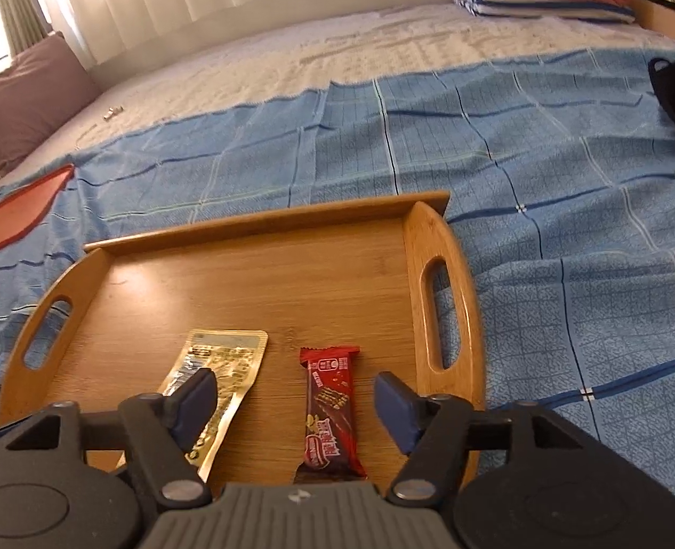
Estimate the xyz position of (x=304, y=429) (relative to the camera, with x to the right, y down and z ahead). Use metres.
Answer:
(-0.018, 0.088, 0.215)

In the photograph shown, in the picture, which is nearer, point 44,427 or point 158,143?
point 44,427

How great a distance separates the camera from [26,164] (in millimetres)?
965

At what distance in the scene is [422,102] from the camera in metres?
0.474

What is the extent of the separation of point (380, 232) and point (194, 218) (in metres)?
0.210

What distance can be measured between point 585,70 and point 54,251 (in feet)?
2.773

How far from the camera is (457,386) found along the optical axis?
7.62 inches

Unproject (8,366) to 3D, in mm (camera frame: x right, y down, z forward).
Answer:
(-279, 79, 248)

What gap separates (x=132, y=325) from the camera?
303mm

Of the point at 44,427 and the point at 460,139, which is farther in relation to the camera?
the point at 460,139

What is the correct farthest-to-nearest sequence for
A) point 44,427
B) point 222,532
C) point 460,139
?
point 460,139 > point 44,427 > point 222,532

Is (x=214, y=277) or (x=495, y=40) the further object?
(x=495, y=40)

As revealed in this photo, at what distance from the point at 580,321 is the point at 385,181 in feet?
0.752

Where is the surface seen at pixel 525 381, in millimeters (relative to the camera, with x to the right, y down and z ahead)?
(112, 62, 211)

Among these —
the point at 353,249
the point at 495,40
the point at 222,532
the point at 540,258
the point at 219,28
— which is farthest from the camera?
the point at 219,28

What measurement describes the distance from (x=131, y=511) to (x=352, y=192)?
359mm

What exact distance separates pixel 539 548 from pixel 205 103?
2.863 feet

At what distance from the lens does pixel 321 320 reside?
0.890 ft

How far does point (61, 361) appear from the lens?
0.939ft

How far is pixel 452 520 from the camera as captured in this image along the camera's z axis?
5.1 cm

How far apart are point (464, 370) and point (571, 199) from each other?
0.710 feet

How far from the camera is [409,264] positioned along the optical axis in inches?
11.37

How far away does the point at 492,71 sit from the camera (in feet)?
1.735
